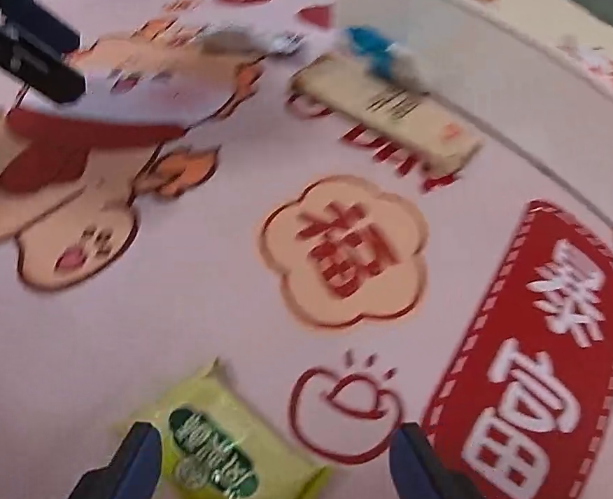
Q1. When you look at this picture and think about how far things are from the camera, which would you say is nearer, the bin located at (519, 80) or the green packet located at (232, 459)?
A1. The green packet is closer to the camera.

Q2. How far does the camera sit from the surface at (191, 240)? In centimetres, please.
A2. About 19.0 centimetres.

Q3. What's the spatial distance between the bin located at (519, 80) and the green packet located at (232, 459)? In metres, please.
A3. roughly 0.266 metres

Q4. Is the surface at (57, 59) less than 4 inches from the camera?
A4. no

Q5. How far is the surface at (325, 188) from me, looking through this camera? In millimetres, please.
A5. Roughly 220 millimetres.

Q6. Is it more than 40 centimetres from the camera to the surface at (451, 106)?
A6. no

